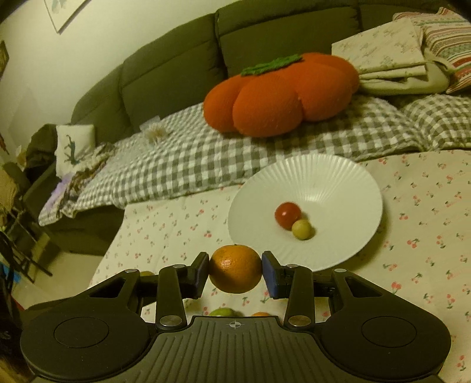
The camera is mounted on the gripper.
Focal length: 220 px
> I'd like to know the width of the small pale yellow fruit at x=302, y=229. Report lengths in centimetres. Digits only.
2.7
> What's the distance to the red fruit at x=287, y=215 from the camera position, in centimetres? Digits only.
28.5
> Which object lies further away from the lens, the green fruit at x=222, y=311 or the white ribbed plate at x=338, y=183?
white ribbed plate
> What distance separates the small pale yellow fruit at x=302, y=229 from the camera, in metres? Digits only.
0.266
